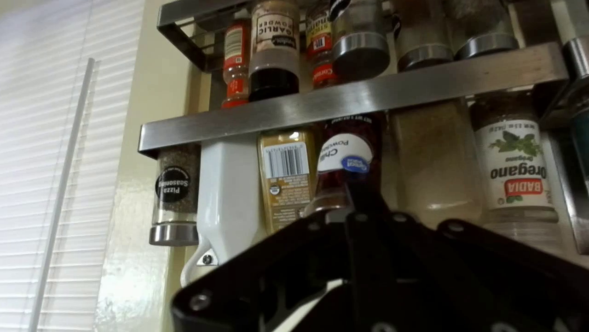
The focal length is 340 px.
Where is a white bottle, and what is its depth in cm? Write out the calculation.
Pixel: (230, 184)
Edge pixels: (198, 207), (261, 218)
Size in pixels = √((261 − 198)² + (218 − 207)²) = 64 px
Real size ≈ 5.2 cm
Depth = focal length × real size ÷ size in pixels = 340 × 5.2 ÷ 64 = 27.6 cm
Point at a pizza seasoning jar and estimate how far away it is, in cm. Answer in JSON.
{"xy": [176, 189], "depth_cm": 27.7}
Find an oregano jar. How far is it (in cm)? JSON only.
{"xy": [515, 161], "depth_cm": 21.3}
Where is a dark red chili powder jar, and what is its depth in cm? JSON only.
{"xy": [342, 147], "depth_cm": 21.2}
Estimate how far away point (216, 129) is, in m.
0.26
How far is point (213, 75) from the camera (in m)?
0.39
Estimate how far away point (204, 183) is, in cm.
27.2
